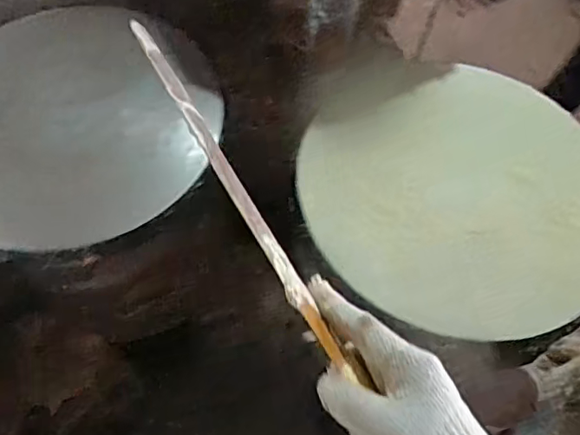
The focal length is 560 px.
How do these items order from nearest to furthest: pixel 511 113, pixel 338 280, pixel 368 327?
pixel 368 327
pixel 338 280
pixel 511 113

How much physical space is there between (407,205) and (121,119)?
1.180 ft

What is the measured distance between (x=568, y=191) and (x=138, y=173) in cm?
53.9

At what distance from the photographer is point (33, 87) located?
26.94 inches

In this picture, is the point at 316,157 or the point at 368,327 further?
the point at 316,157

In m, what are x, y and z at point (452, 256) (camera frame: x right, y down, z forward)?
(0.191, 0.046, 0.673)

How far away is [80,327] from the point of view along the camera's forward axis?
97.4 centimetres

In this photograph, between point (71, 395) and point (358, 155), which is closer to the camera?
point (358, 155)

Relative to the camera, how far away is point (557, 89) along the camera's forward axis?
1.700m

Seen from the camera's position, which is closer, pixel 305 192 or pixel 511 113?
pixel 305 192

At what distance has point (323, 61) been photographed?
2.985 ft

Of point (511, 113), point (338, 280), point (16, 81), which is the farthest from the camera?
point (511, 113)

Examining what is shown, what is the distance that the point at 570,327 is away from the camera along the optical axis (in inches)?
25.30

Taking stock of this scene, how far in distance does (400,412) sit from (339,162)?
0.383 meters

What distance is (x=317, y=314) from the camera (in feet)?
1.316

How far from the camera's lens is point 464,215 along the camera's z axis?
2.256ft

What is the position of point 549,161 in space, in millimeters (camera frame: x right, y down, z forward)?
(333, -72, 744)

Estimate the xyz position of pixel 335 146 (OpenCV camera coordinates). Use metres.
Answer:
(0.057, -0.088, 0.701)

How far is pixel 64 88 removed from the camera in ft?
2.228

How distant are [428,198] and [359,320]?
1.120 ft

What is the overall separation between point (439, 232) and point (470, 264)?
2.02 inches

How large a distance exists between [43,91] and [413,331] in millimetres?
526

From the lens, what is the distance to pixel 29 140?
677mm
